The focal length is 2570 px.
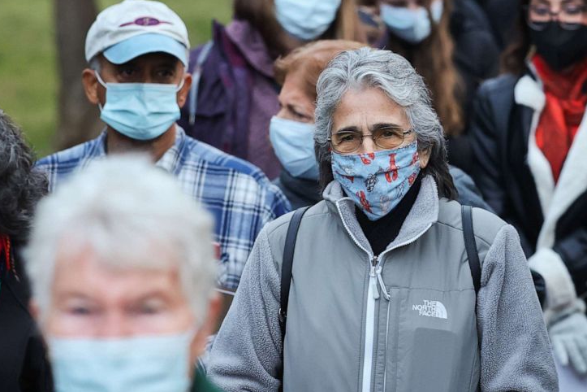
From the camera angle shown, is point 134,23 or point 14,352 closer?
point 14,352

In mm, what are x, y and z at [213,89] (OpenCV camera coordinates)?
(-332, -445, 10739)

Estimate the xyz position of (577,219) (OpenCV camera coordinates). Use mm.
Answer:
(1131, 95, 10245)

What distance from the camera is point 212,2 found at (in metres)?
31.3

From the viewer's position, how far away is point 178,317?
466 cm

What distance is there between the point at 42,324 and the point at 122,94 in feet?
14.8

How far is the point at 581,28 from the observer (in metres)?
10.5

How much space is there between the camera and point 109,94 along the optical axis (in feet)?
30.6

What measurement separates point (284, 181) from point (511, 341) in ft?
8.13

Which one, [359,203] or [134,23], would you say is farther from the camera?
[134,23]

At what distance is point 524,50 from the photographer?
1115cm

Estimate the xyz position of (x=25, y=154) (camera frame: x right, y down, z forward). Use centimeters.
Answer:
(-81, -13, 781)

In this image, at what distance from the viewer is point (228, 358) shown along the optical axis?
7.31m

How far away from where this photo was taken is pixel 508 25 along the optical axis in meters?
15.0

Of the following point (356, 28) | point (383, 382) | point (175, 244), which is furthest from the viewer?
point (356, 28)

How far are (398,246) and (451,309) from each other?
0.88 ft

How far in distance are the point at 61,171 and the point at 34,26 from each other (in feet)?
72.5

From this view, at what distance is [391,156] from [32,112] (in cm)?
1780

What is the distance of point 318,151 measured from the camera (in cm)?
788

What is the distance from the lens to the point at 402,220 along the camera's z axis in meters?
7.53

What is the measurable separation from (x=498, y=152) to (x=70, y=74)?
10200 mm

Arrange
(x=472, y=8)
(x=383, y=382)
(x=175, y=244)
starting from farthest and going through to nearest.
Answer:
(x=472, y=8) > (x=383, y=382) > (x=175, y=244)
